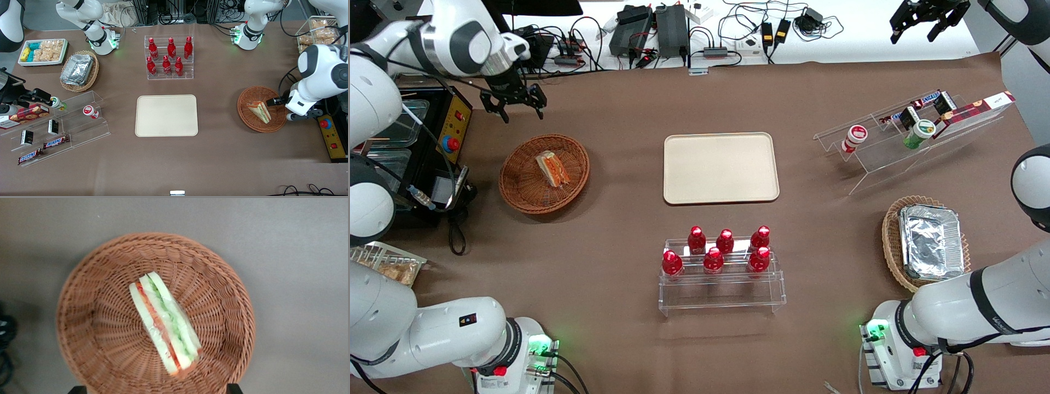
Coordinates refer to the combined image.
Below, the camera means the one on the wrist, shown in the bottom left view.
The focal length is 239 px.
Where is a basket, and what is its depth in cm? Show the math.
Position in the image: (101, 342)
Edge pixels: (90, 390), (221, 259)
Size in pixels = sqrt((221 - 90)^2 + (390 - 259)^2) = 185 px
Real size ≈ 28.5 cm
Distance = focal length * real size / size in pixels = 239 * 28.5 / 185 = 36.8 cm
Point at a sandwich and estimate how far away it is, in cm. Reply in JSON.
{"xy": [166, 324], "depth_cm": 30.0}
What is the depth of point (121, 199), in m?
0.35
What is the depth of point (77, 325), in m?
0.37
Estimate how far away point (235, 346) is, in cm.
36.9
